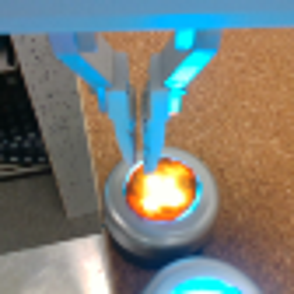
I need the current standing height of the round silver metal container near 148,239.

4.0 centimeters

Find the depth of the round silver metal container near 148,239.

19.5 centimeters

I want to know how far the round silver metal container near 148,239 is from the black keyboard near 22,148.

156.2 centimeters

